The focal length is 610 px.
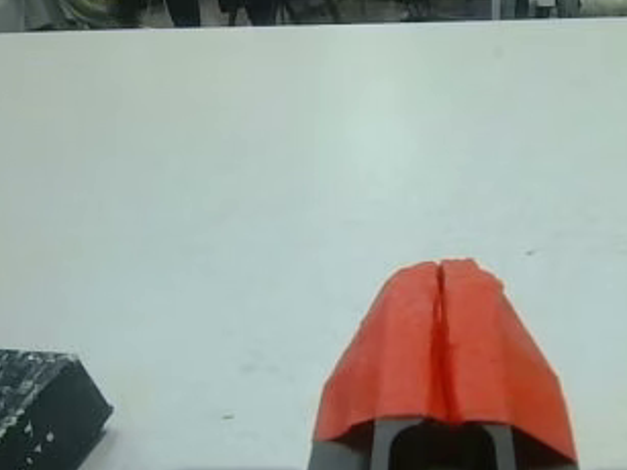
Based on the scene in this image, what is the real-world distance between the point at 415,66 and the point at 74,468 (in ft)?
1.494

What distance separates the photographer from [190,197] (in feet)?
1.196

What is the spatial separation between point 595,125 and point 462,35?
0.973 feet

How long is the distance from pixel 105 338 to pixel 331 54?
1.480ft

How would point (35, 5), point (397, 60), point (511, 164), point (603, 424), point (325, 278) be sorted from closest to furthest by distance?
point (603, 424) < point (325, 278) < point (511, 164) < point (397, 60) < point (35, 5)

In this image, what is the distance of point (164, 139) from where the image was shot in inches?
18.19

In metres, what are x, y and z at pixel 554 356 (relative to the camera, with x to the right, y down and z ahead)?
(0.080, 0.040, 0.191)

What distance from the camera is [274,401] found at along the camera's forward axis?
0.199m

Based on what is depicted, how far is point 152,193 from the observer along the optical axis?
0.379m

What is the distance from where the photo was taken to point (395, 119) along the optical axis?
0.434 metres

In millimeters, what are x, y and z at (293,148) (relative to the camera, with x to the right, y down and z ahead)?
(-11, -54, 413)

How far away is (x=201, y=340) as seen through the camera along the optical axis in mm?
239

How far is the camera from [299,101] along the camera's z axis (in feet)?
1.662

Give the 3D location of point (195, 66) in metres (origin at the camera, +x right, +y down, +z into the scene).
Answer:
(-0.109, -0.158, 0.654)

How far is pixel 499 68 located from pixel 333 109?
0.151m

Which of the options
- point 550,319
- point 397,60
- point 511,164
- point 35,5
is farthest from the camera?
point 35,5

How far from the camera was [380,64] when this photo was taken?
578 millimetres

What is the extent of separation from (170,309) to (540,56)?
1.372 feet

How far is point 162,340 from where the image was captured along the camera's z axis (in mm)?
244

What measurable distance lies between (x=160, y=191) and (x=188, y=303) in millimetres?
133

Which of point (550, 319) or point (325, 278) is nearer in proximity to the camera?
point (550, 319)

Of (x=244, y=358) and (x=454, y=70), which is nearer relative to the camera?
(x=244, y=358)

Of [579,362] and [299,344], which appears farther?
[299,344]
